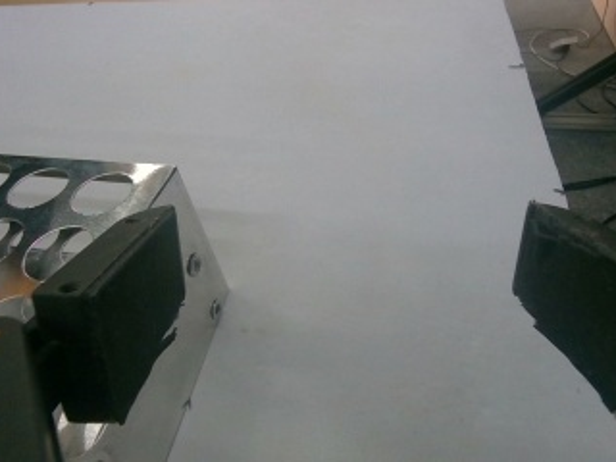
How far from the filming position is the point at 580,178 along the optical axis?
117.3 cm

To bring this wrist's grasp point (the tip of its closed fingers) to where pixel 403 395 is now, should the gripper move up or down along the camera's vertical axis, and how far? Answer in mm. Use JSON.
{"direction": "down", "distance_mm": 55}

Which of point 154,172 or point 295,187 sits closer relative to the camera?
point 154,172

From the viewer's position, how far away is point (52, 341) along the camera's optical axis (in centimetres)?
6.8

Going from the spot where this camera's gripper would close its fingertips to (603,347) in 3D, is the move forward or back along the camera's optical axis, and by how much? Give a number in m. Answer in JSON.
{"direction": "back", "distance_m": 0.039}

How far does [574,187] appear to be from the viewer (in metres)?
1.140

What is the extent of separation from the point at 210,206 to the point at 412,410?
5.57 inches

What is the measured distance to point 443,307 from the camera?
17.5 centimetres

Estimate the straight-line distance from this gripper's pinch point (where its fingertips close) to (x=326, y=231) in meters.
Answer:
0.095

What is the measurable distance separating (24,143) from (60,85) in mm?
71

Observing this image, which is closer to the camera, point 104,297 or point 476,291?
point 104,297

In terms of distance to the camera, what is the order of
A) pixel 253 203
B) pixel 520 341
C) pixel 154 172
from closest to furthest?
pixel 154 172
pixel 520 341
pixel 253 203

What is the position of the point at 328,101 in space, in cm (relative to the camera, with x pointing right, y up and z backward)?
(1.4, 8.6, -27.8)

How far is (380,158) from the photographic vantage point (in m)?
0.235

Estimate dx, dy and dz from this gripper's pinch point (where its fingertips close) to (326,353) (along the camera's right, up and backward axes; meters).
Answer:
(-0.004, -0.043, -0.056)

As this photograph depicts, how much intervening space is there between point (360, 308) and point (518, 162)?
0.122 meters

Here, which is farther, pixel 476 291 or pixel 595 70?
pixel 595 70

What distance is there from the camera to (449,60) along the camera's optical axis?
294mm

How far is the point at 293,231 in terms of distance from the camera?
0.209 metres

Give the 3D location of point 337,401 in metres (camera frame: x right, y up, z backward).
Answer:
(0.011, -0.064, -0.156)

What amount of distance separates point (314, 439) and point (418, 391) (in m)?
0.042

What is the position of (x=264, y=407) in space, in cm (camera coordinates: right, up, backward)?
(-1.6, -6.6, -15.7)

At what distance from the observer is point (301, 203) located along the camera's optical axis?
8.68 inches

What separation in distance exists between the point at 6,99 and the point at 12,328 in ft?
1.115

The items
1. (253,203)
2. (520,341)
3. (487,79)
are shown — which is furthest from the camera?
(487,79)

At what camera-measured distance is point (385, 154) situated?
9.34 inches

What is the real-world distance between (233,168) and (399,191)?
9.6 cm
